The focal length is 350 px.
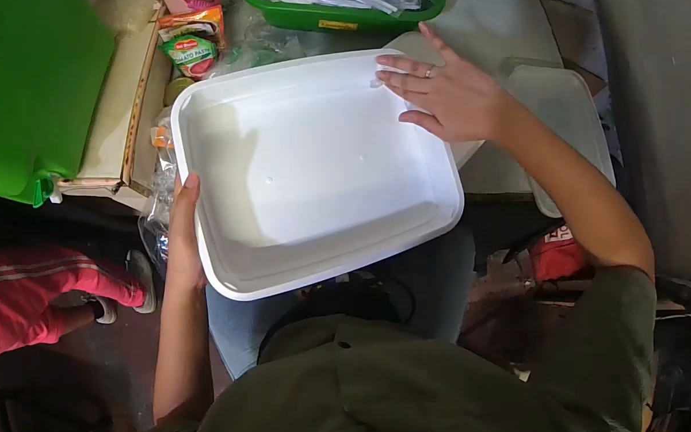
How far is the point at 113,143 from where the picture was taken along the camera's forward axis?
1.494 ft

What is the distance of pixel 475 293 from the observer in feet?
4.57

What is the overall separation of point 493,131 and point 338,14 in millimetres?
377

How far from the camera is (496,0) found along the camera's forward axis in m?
0.71

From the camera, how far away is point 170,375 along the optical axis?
0.34 m

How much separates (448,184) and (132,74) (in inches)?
20.38

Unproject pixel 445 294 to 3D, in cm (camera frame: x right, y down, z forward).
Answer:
(19.7, 15.5, 66.4)

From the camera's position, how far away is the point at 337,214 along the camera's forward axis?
42.1cm

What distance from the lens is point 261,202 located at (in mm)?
398

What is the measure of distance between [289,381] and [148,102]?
1.595 ft

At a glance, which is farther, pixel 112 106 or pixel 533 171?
pixel 112 106

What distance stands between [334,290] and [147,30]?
54.3cm

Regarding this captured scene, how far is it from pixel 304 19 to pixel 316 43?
0.192 feet

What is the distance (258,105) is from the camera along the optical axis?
1.280 ft

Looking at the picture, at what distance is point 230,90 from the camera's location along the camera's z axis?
14.78 inches

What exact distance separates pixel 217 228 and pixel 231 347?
1.003 feet

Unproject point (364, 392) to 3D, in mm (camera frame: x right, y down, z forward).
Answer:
(17, 137, 250)

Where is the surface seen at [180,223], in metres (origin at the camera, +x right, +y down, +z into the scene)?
(-0.157, 0.009, 0.313)

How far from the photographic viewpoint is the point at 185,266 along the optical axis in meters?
0.32
